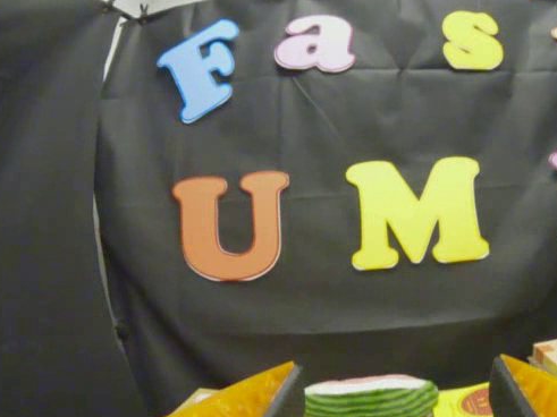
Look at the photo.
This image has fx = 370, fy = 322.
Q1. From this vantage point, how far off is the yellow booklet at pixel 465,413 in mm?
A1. 564 mm

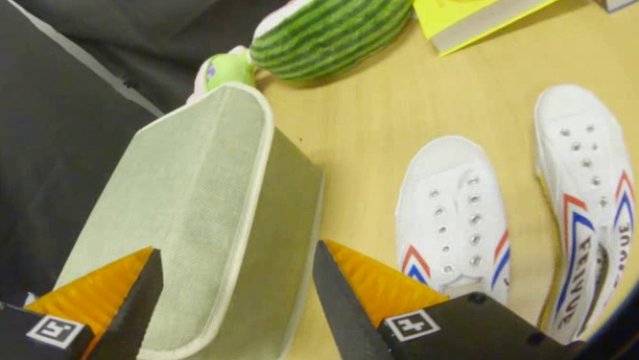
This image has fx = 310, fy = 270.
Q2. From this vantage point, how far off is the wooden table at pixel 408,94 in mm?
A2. 401 mm

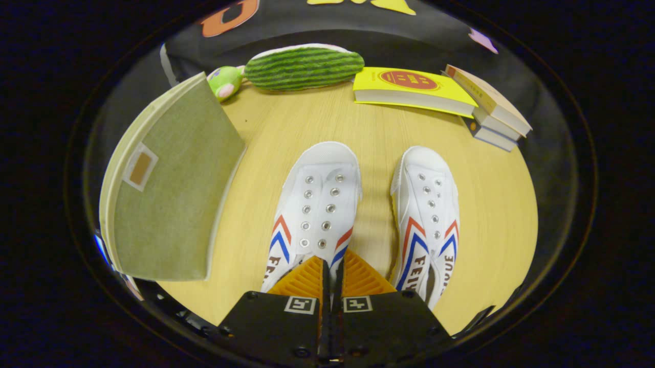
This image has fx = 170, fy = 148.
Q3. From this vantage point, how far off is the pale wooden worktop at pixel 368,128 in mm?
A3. 275 mm

